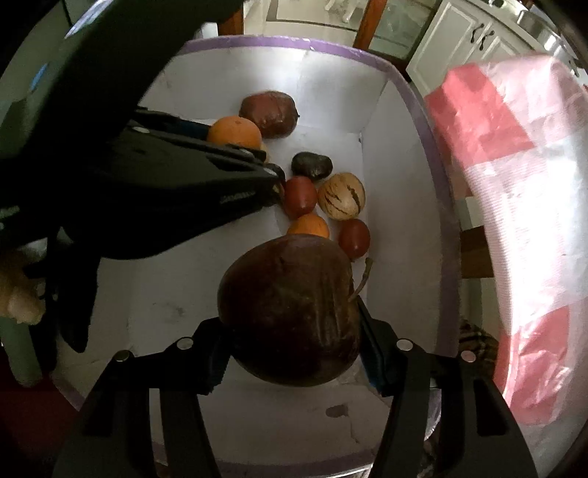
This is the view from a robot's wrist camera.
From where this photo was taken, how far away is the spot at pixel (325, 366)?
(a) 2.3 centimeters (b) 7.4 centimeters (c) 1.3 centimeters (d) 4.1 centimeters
(b) 7.4 centimeters
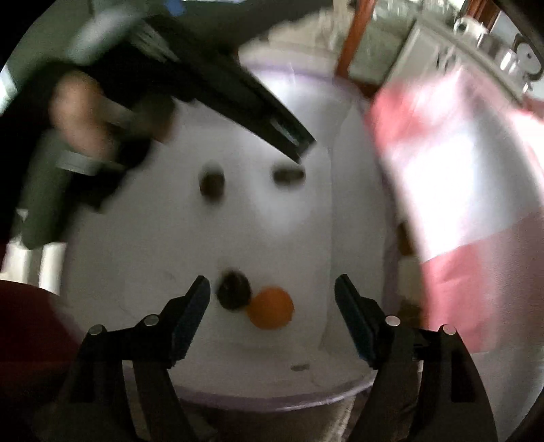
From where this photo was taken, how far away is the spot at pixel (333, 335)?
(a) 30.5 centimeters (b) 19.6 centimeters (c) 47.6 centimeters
(b) 19.6 centimeters
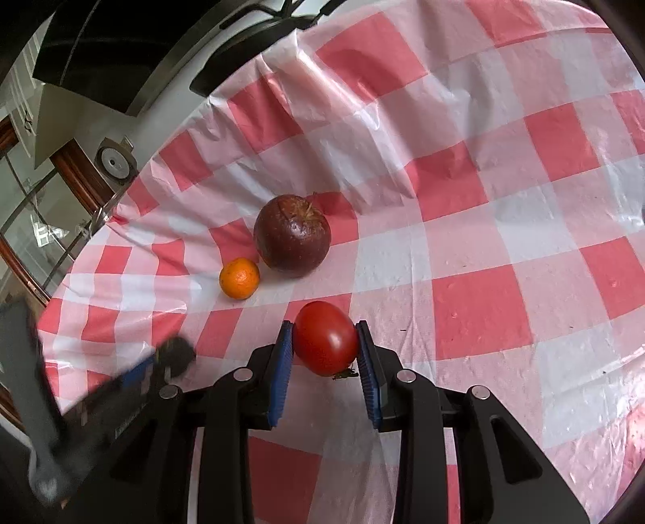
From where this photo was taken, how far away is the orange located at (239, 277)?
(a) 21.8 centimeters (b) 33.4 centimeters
(a) 21.8 centimeters
